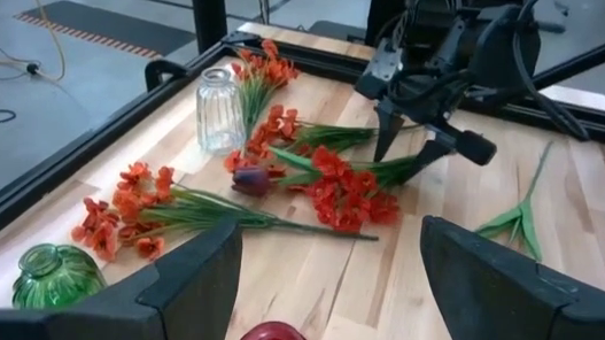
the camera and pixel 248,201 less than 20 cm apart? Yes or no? No.
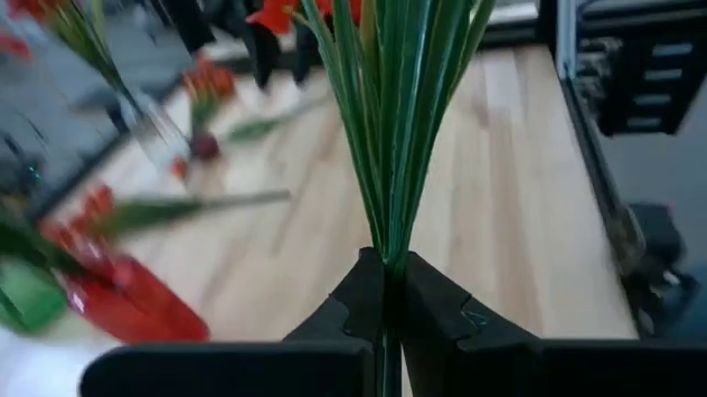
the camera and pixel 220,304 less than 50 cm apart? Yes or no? Yes.
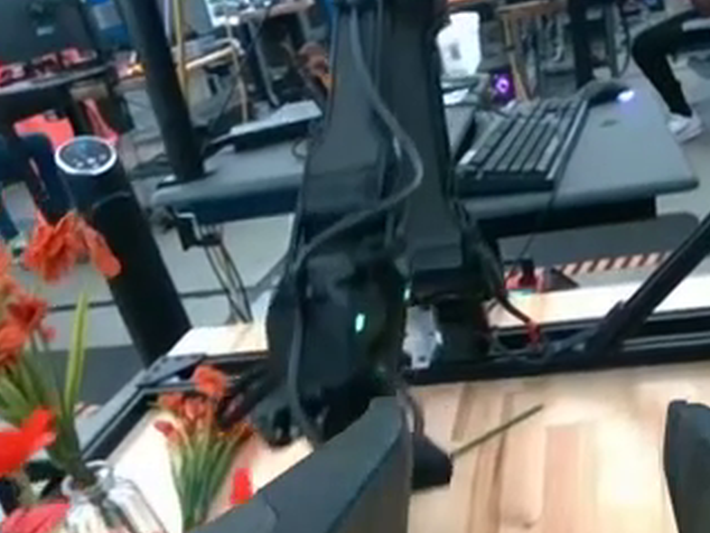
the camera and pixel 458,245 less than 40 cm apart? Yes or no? No.
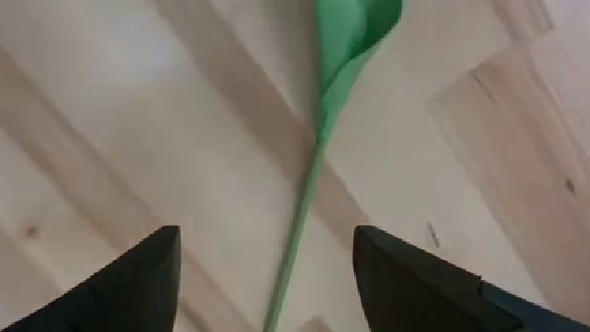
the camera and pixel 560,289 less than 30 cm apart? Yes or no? Yes.
